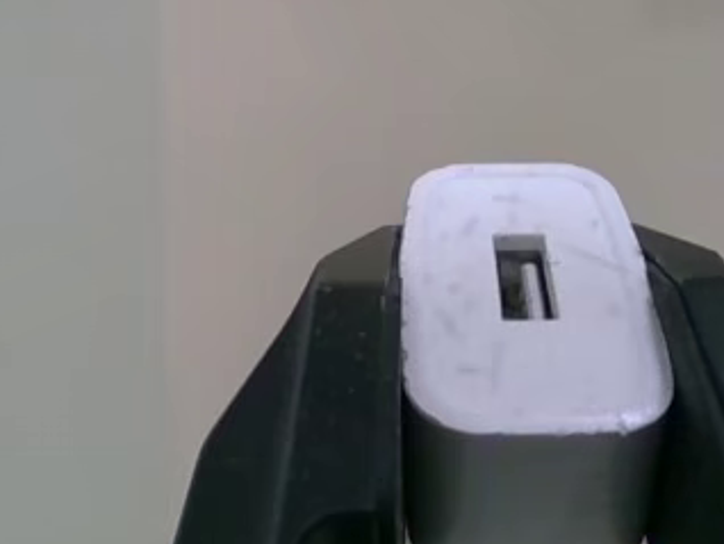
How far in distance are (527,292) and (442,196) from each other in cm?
1.5

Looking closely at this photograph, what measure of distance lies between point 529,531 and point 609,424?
0.045 feet

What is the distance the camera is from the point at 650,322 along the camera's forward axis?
74 mm

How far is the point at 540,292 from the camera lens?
3.18 inches

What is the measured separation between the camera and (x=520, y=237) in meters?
0.084

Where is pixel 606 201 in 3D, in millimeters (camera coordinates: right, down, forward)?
(24, -7, 88)

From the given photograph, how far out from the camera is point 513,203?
3.49 inches

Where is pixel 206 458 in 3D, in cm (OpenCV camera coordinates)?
(-1.1, 1.3, 6.5)

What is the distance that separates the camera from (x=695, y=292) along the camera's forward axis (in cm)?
7.5

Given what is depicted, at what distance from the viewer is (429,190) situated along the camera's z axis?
0.092 metres

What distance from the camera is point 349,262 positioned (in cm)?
8.4

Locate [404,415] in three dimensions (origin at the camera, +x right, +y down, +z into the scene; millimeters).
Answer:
(3, 11, 71)

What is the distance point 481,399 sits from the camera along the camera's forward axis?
0.070 m

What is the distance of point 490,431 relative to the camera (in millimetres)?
68

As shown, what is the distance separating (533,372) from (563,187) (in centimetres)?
2.6
